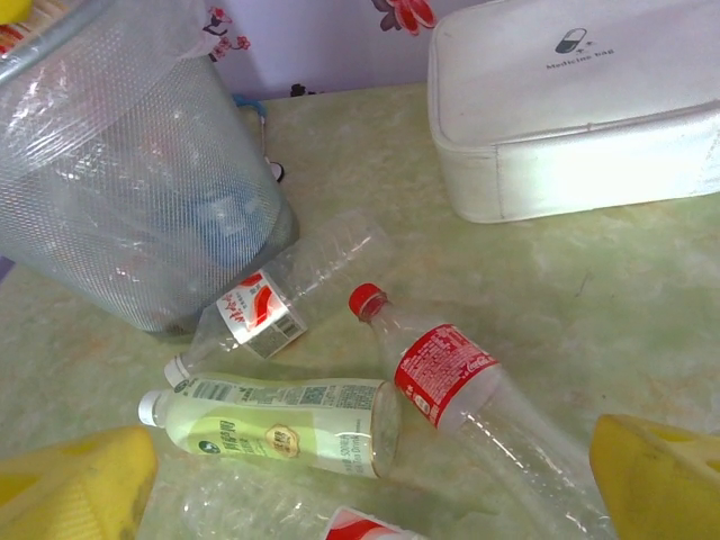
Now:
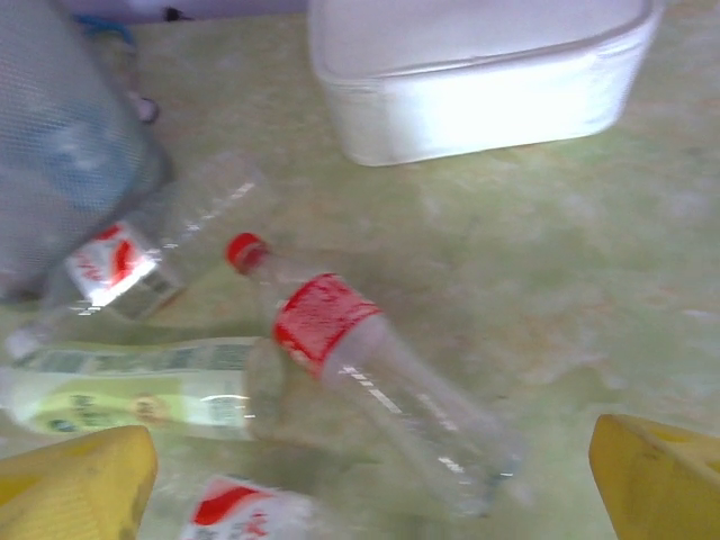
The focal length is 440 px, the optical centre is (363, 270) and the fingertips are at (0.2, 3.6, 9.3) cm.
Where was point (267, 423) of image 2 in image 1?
[386, 462]
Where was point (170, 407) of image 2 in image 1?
[301, 439]
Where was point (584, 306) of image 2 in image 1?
[714, 370]
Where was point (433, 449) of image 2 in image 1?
[554, 504]
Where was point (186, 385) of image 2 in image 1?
[318, 420]
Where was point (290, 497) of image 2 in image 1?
[412, 536]
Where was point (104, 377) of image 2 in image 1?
[247, 406]
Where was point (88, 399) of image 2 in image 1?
[231, 425]
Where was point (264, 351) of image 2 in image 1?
[386, 394]
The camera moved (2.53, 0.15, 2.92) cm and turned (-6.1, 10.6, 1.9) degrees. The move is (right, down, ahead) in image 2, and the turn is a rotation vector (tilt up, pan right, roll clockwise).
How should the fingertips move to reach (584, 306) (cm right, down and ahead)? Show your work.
Match in image 1: (714, 370)
Lens distortion: small, but there's too little parallax to triangulate reliably
Estimated depth ≈ 30.8 cm
Right of the camera = (x - centre x) × depth / focal length = (584 - 363) × 30.8 / 440 = 15.5 cm
Down from the camera = (y - centre y) × depth / focal length = (306 - 270) × 30.8 / 440 = 2.5 cm
From the fingertips = (right, down, depth) - fingertips = (15.5, 2.5, 30.8) - (0.2, 3.6, 9.3) = (15.3, -1.1, 21.5) cm
Between the fingers? no
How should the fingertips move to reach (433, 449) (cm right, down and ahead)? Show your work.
Match in image 1: (554, 504)
Lens distortion: small
With the camera's turn undone = (554, 504) rotated by (6.1, -10.6, -1.9) degrees = (463, 431)
Disparity in x = 463 - 433 = 30 px
Pixels from centre = 463 - 363 = 100 px
Depth = (focal length × move right - pixels from centre × move ahead) / disparity = (440 × 2.53 - 100 × 2.92) / 30 = (1113.2 - 292) / 30 = 821.2 / 30 = 27.4 cm
Right of the camera = (x - centre x) × depth / focal length = (433 - 363) × 27.4 / 440 = 4.4 cm
Down from the camera = (y - centre y) × depth / focal length = (449 - 270) × 27.4 / 440 = 11.1 cm
From the fingertips = (right, down, depth) - fingertips = (4.4, 11.1, 27.4) - (0.2, 3.6, 9.3) = (4.2, 7.5, 18.1) cm
Between the fingers? no
